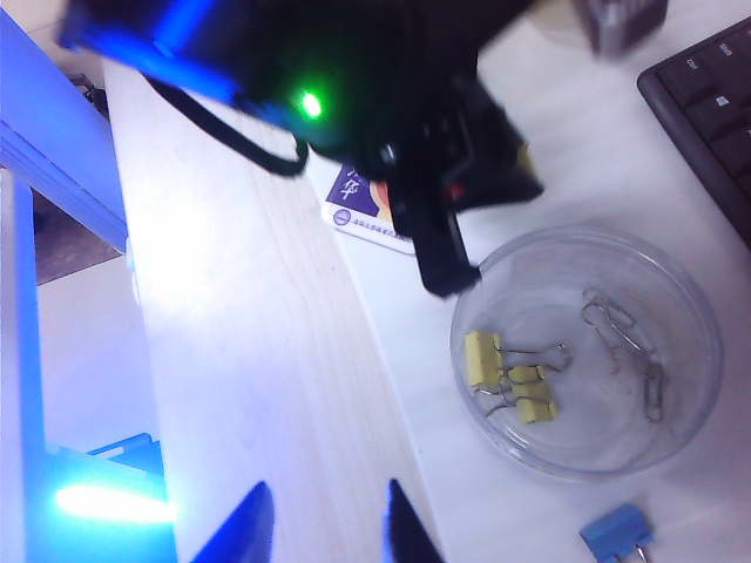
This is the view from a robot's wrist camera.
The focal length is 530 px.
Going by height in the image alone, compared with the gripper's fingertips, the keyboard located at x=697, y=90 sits higher.
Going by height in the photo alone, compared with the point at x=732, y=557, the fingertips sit higher.
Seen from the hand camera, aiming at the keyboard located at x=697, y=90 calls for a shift up.
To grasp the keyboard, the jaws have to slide right.
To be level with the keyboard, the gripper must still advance 0.236 m.
